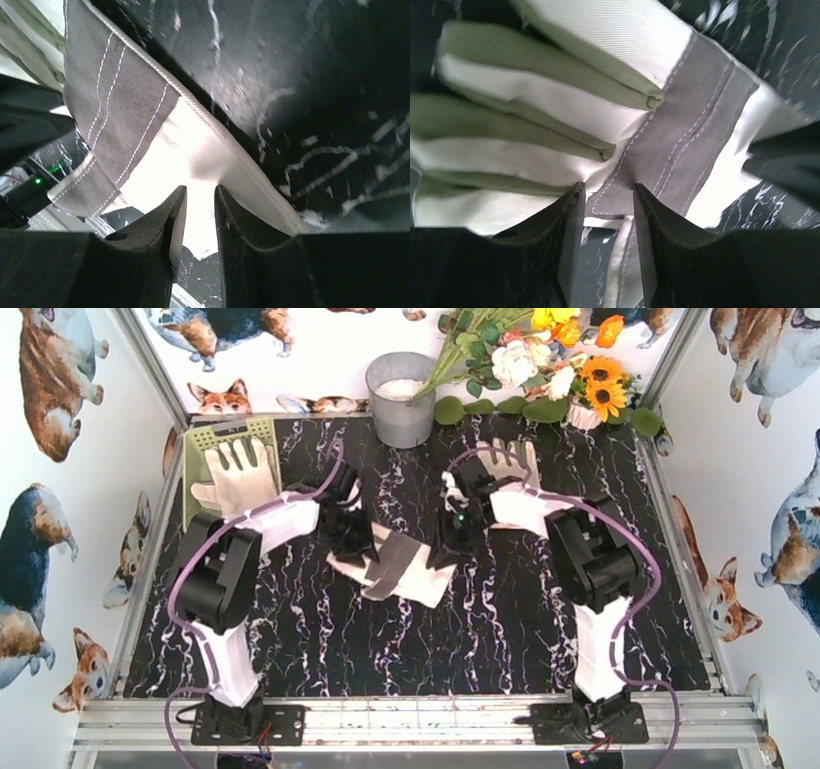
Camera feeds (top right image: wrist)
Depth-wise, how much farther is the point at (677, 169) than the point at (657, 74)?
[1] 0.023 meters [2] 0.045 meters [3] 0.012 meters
[2]
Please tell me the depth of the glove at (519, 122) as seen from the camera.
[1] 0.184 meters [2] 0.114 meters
[2]
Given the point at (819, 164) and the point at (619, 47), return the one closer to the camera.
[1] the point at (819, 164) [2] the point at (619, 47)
[2]
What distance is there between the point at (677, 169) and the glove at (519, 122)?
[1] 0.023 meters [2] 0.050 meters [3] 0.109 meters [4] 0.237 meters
[3]
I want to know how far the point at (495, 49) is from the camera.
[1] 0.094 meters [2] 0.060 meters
[1]
